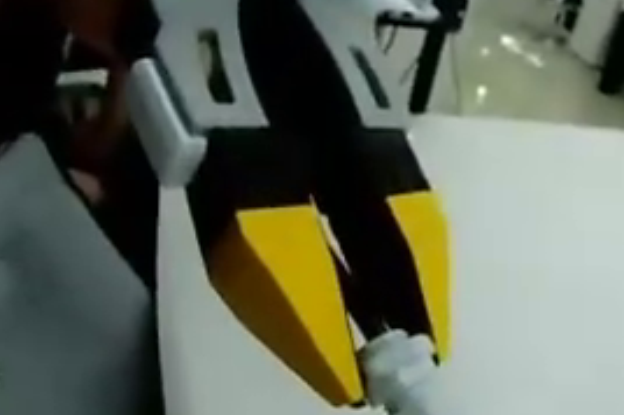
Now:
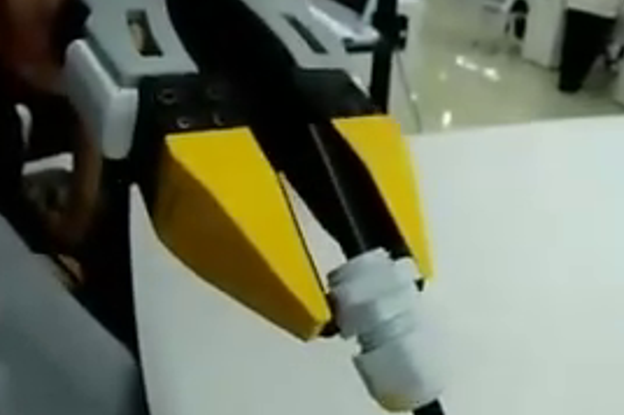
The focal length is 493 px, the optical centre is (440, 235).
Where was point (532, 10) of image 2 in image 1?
[585, 5]
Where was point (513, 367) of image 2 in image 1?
[513, 368]
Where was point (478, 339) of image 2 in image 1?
[485, 334]
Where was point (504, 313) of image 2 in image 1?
[513, 313]
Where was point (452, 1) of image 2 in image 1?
out of view
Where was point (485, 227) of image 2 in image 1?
[509, 224]
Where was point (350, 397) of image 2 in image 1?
hidden
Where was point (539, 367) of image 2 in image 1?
[537, 372]
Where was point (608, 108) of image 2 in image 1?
out of view
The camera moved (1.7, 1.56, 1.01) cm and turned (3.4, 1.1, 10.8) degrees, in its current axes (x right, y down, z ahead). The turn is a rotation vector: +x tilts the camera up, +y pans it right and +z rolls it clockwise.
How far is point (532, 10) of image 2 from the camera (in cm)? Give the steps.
Match in image 1: (585, 5)
Lens distortion: too large to triangulate
Estimated depth ~ 404.1 cm
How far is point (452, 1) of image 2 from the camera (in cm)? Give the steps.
Match in image 1: out of view, so can't triangulate
Estimated depth ~ 497.1 cm
